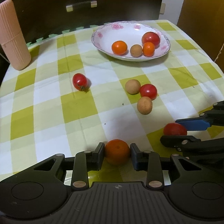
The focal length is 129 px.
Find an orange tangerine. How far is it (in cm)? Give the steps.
Position in the image: (117, 151)
Edges: (117, 139), (117, 165)
Size in the image = 165 - 139 = 26 px
Real size ≈ 3.0 cm
Depth = focal length · real size / size in the image = 129 · 3.0 / 26 = 14.9 cm
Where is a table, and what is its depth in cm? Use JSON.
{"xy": [49, 107], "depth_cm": 20.1}
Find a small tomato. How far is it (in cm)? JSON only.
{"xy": [80, 81], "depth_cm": 20.4}
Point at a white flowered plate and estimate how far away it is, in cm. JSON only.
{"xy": [105, 32], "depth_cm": 28.4}
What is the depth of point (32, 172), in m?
0.063
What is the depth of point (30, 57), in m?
0.248
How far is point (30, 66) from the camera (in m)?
0.250
